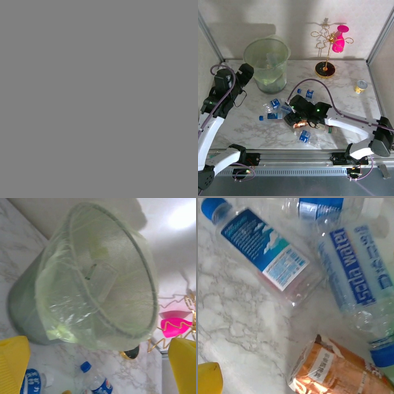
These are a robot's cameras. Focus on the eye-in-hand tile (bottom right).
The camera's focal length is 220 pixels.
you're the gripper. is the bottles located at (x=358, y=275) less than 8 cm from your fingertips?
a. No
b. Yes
a

